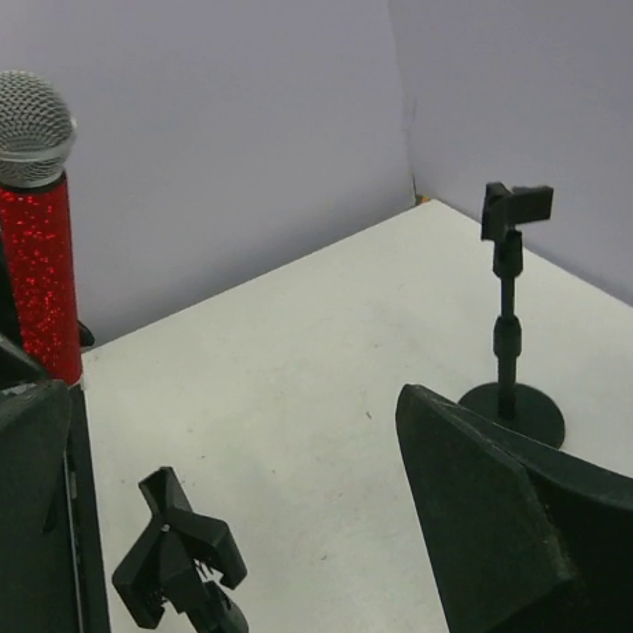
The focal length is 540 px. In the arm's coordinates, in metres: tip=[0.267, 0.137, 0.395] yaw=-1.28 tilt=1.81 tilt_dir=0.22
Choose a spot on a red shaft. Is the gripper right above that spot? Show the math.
Red shaft: pixel (33, 216)
Where the gripper would land: below the picture
Offset right in the picture ≈ -0.110 m
Offset up in the picture ≈ 0.159 m
Picture right, in the arm's axes = (cos(yaw), sin(yaw)) = (cos(-1.28), sin(-1.28)) = (0.287, -0.958)
Picture up, in the arm's axes = (-sin(yaw), cos(yaw)) = (0.958, 0.287)
Move = offset right · picture right + offset up · picture up = -0.110 · (0.287, -0.958) + 0.159 · (0.958, 0.287) = (0.121, 0.151) m
Goal = tip + move = (0.267, 0.137) + (0.121, 0.151) = (0.388, 0.288) m
Distance to move = √(0.121² + 0.151²) = 0.193 m
Lined up (within 0.02 m)? 0.193 ≥ 0.02, so no
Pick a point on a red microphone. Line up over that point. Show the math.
Red microphone: pixel (18, 124)
Where the gripper would land: below the picture
Offset right in the picture ≈ -0.088 m
Offset up in the picture ≈ 0.149 m
Picture right, in the arm's axes = (cos(yaw), sin(yaw)) = (cos(-1.28), sin(-1.28)) = (0.287, -0.958)
Picture up, in the arm's axes = (-sin(yaw), cos(yaw)) = (0.958, 0.287)
Move = offset right · picture right + offset up · picture up = -0.088 · (0.287, -0.958) + 0.149 · (0.958, 0.287) = (0.117, 0.127) m
Goal = tip + move = (0.267, 0.137) + (0.117, 0.127) = (0.384, 0.264) m
Distance to move = √(0.117² + 0.127²) = 0.173 m
Lined up before moving (within 0.02 m)? 0.173 ≥ 0.02, so no
